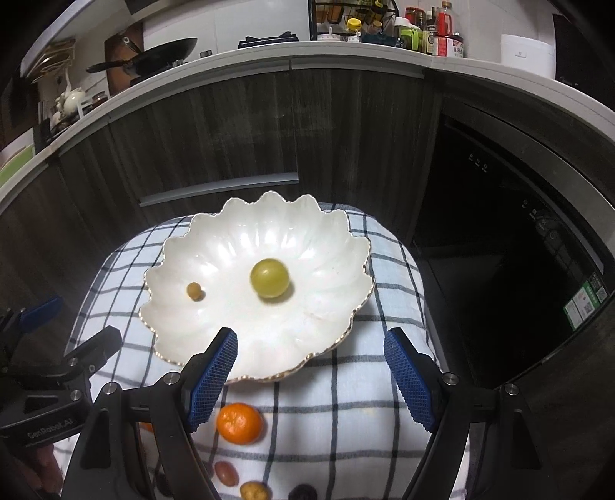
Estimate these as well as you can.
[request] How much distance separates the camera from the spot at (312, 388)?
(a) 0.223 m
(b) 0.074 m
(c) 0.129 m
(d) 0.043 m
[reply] a
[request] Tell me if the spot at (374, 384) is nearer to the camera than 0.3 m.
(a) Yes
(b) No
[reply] a
